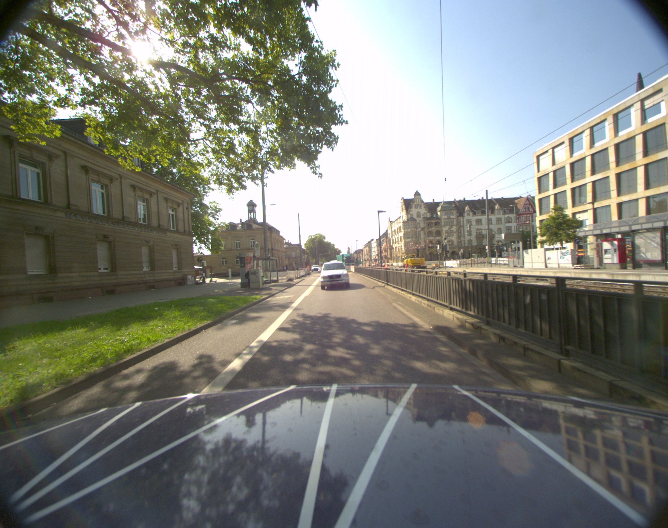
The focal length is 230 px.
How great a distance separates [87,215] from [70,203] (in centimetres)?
91

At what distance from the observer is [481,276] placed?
784 inches

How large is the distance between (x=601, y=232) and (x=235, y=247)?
54.5m

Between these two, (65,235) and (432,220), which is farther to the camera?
(432,220)

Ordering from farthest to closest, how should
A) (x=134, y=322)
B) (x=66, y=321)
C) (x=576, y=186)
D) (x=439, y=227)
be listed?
(x=439, y=227) → (x=576, y=186) → (x=66, y=321) → (x=134, y=322)

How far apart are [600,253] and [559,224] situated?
19.5 meters

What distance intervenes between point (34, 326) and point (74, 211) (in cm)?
1001

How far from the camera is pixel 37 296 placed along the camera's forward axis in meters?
12.0

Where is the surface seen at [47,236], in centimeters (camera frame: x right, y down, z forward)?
(-1550, -165, 1263)

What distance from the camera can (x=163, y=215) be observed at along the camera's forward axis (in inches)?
844

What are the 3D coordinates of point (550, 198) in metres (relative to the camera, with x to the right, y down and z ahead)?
(35.48, -11.21, 38.63)

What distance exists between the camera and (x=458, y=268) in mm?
30914

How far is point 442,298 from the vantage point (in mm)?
5953

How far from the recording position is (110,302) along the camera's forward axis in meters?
13.0

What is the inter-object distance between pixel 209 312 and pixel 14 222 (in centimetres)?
1195

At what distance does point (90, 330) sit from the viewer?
21.2 ft

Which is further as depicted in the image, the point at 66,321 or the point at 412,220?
the point at 412,220

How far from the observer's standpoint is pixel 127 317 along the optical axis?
8.22 metres

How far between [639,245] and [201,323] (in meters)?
22.8

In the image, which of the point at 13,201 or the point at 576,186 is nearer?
the point at 13,201

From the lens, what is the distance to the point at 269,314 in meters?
8.47

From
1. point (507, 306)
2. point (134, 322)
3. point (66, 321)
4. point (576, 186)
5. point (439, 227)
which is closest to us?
point (507, 306)

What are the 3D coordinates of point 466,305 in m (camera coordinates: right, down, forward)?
(2.69, 0.79, 4.80)
